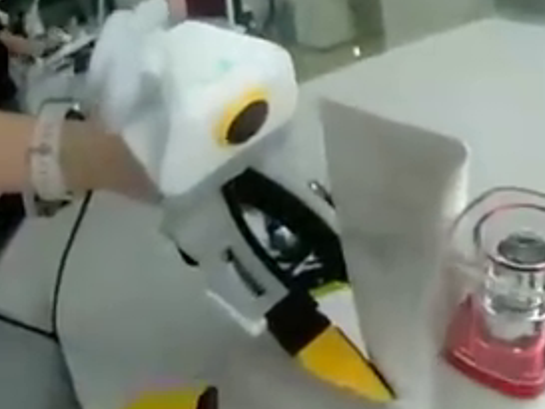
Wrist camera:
- greater camera distance (the surface at <502, 76>, the surface at <218, 68>): The surface at <502, 76>
- front-most of the surface at <408, 26>, the surface at <146, 4>: The surface at <146, 4>
- the surface at <420, 256> camera range: 0.123 m
- depth order the surface at <134, 16> vs the surface at <404, 84> - farther: The surface at <404, 84>
- Euclidean distance the surface at <420, 256> to the surface at <146, 4>: 0.150 m
